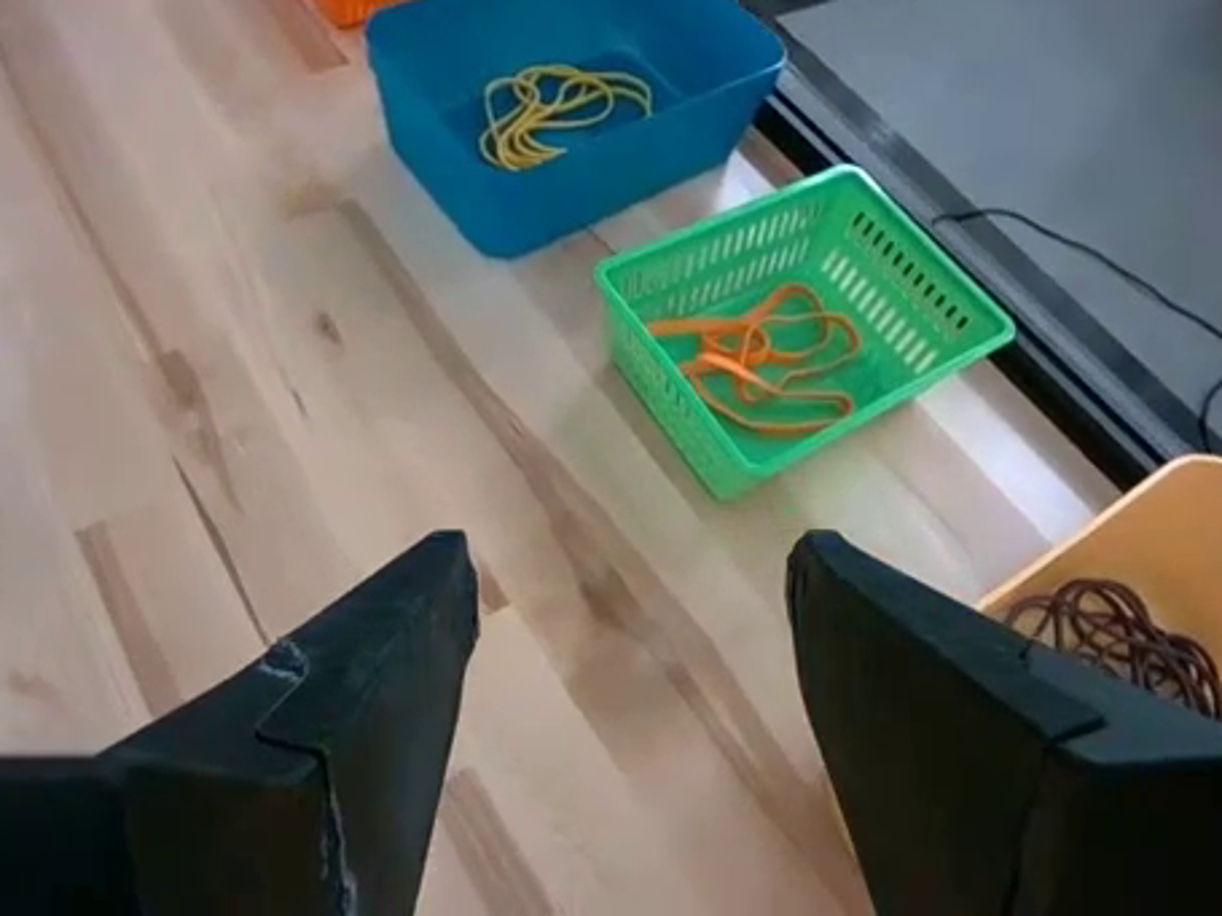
### Is the green basket at column 825, row 235's width under 7.9 cm? (Y/N)
N

### Who's closer to the camera, the blue basket at column 600, row 6 or the green basket at column 825, row 235?
the green basket

### how far is the green basket at column 825, row 235 from the blue basket at column 600, row 6 in real life
A rough figure will do.
19 cm

